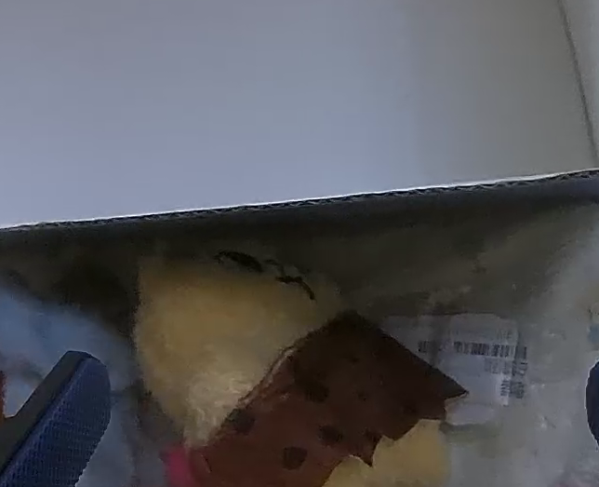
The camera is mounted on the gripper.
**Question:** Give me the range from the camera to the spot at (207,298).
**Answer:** Roughly 0.151 m from the viewpoint.

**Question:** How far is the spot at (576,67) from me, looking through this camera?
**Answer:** Looks like 0.206 m.

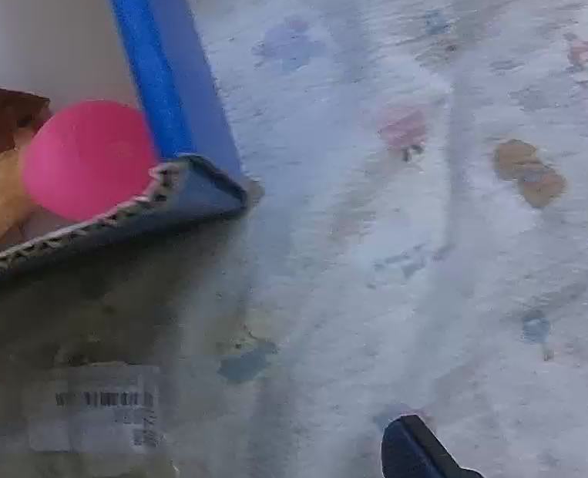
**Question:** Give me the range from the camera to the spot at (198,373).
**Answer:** Roughly 0.148 m from the viewpoint.

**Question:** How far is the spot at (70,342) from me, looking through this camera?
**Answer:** Looks like 0.152 m.

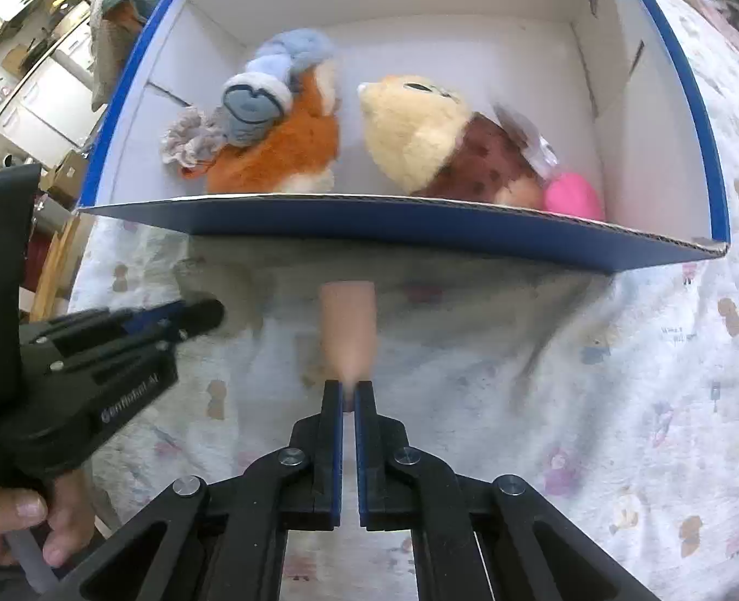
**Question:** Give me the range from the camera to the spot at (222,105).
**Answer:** Roughly 0.167 m from the viewpoint.

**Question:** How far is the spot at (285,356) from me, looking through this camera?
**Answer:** Looks like 0.200 m.

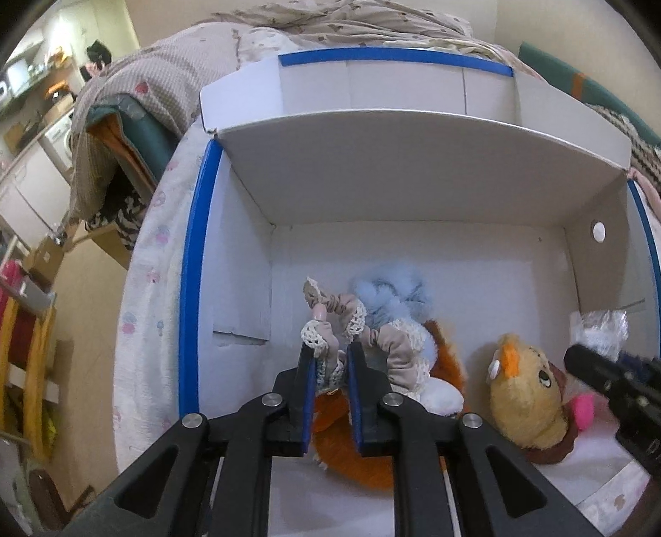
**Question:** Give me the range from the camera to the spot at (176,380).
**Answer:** Roughly 0.206 m from the viewpoint.

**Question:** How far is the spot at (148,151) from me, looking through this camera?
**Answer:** Looks like 0.317 m.

